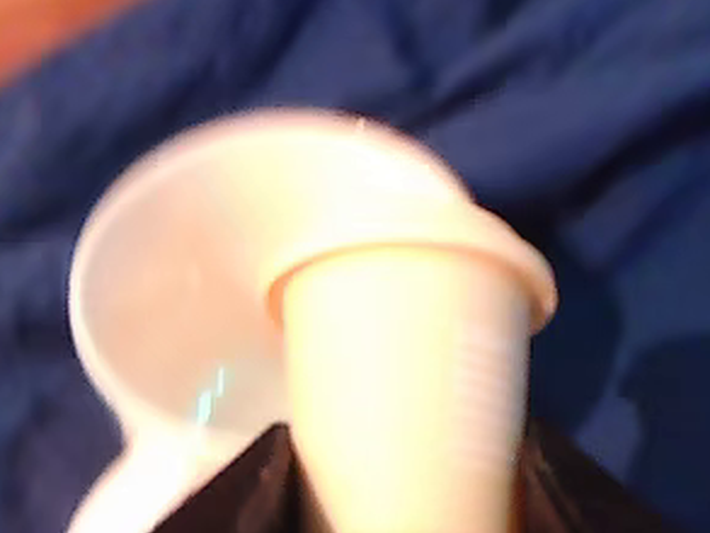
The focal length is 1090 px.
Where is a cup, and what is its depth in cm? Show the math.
Location: (408, 306)
Edge pixels: (289, 408), (524, 408)
Span in pixels = 524 - 289 = 235 px
Actual span ~ 2.6 cm
Distance from the camera = focal length * actual span / span in pixels = 1090 * 2.6 / 235 = 12.1 cm
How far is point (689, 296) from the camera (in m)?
0.302
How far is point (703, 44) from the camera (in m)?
0.308
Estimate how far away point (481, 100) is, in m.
0.308
